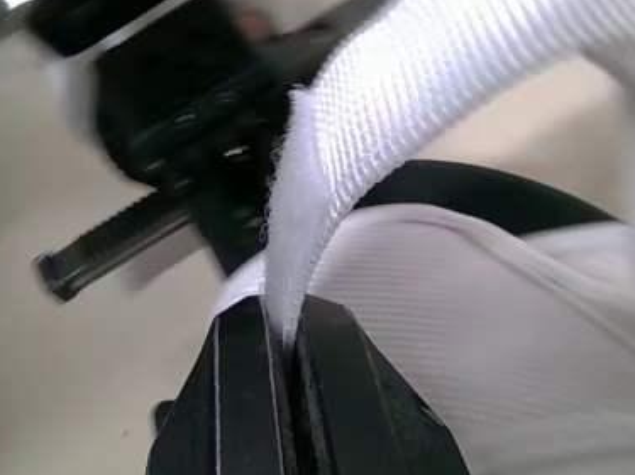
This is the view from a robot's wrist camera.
Query: How far from the camera would you say point (429,87) is?
a) 7 centimeters b) 13 centimeters
Result: a
Query: How far from the camera would you say point (114,49) is?
a) 9 centimeters b) 15 centimeters c) 41 centimeters d) 25 centimeters
Result: b
Query: How far from the camera would you say the white strap near (449,46) is?
a) 7 centimeters b) 12 centimeters c) 21 centimeters
Result: a
Query: How far from the camera would you say point (337,60) is?
a) 16 centimeters b) 7 centimeters
Result: b
